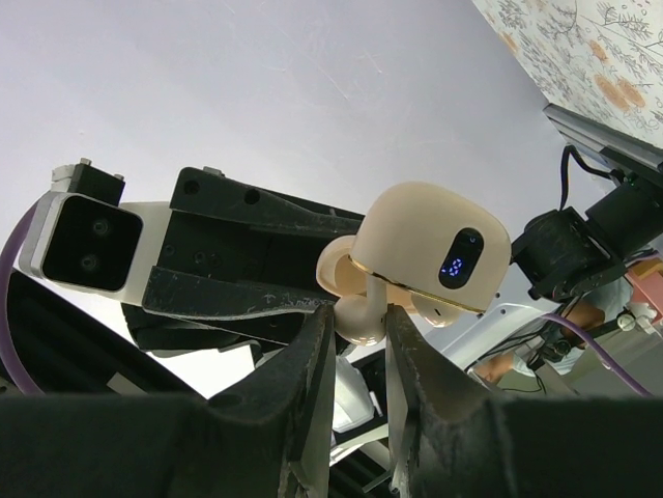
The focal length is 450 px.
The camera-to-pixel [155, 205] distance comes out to 9.2 in.
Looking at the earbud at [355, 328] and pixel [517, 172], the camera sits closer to the earbud at [355, 328].
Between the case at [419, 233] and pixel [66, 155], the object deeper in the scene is pixel [66, 155].
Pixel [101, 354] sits 81.9 in from the camera.
